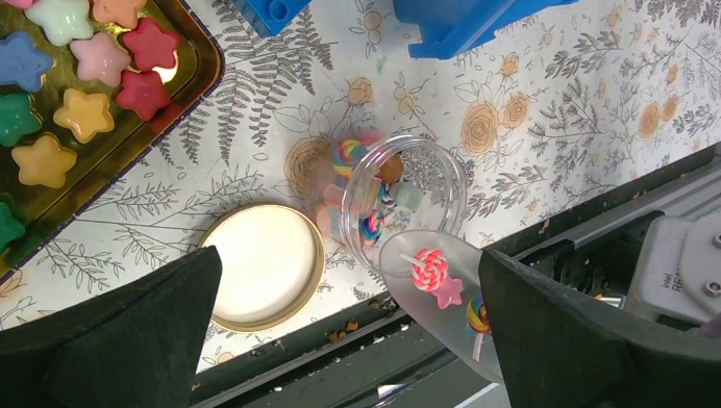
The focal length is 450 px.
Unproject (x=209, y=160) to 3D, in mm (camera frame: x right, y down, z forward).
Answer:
(-85, -24, 250)

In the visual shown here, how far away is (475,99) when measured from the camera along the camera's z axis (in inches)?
13.59

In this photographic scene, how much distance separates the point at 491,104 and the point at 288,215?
0.614ft

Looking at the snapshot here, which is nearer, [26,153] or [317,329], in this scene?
[26,153]

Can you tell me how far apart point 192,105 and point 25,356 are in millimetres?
144

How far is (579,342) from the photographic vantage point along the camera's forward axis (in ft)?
0.276

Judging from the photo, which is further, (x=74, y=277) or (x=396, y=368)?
(x=396, y=368)

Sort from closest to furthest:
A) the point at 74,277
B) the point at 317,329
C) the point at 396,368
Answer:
the point at 74,277, the point at 317,329, the point at 396,368

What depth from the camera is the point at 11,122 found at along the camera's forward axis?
0.609 ft

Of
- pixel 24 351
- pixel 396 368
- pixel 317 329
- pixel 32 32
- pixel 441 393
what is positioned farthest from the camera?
pixel 441 393

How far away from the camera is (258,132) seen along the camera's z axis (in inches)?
10.27

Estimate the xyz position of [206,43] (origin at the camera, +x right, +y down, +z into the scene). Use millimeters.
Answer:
(-67, -70, 192)

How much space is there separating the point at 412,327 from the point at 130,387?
31.0cm

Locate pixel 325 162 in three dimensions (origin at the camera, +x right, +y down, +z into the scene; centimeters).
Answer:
(-2.3, -2.7, 28.9)

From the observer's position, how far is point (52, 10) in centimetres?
18.2

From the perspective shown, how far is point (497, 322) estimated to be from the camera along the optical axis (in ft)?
0.427

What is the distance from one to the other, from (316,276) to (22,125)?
18.2cm

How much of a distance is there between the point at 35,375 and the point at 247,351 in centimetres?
24.9

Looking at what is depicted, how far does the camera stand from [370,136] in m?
0.303

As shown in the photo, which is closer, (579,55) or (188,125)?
(188,125)

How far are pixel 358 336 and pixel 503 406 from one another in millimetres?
230

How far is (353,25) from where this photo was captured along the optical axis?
0.898 feet

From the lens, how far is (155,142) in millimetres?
182
